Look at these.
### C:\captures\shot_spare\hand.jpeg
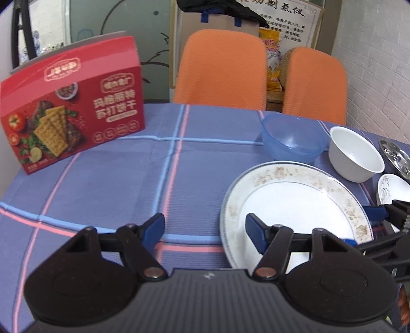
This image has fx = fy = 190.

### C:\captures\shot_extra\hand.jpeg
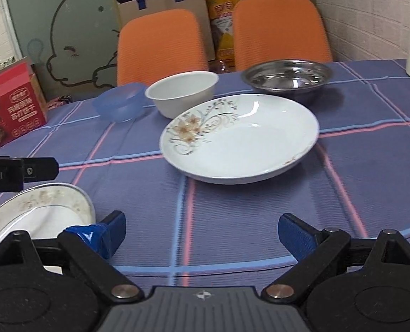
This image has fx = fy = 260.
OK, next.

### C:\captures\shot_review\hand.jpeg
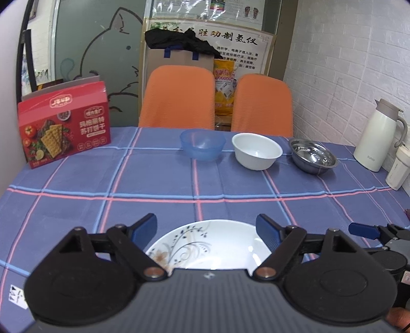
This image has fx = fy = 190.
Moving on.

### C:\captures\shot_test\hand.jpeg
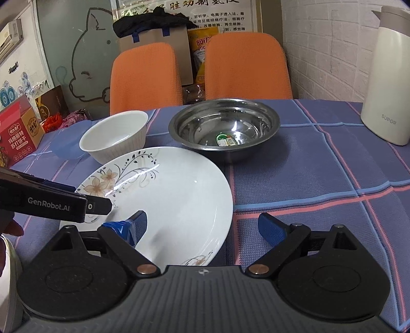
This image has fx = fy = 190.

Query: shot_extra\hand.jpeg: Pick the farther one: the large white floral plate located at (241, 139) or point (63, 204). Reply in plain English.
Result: Between the large white floral plate located at (241, 139) and point (63, 204), the more distant from the lens is the large white floral plate located at (241, 139).
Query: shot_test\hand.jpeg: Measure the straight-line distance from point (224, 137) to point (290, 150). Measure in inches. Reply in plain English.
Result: The segment joining point (224, 137) and point (290, 150) has a length of 3.8 in.
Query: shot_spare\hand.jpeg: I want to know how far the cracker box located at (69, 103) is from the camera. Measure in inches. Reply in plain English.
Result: The camera is separated from the cracker box located at (69, 103) by 7.5 in.
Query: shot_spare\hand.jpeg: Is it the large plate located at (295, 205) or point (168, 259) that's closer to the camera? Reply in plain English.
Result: Between the large plate located at (295, 205) and point (168, 259), the lens is nearest to point (168, 259).
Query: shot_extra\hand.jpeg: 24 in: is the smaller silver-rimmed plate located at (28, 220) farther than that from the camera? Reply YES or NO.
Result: NO.
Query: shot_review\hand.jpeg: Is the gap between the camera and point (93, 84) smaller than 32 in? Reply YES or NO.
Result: YES.
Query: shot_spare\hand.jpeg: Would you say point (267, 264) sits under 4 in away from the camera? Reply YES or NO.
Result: YES.
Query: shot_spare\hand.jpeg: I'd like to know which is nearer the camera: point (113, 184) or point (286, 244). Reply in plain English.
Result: The nearer to the camera, of point (113, 184) and point (286, 244), is point (286, 244).
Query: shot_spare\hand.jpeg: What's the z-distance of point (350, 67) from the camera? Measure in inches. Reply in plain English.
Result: The estimated depth of point (350, 67) from the camera is 31.6 in.
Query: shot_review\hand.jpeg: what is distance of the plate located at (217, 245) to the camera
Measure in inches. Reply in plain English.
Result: By my estimate, the plate located at (217, 245) is 8.7 in from the camera.
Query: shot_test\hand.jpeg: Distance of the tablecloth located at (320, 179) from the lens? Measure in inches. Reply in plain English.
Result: The estimated depth of the tablecloth located at (320, 179) from the camera is 7.7 in.
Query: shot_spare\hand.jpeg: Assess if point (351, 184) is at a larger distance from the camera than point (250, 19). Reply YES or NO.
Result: NO.
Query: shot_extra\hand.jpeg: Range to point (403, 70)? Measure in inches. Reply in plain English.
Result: The distance from the camera to point (403, 70) comes out to 16.9 in.
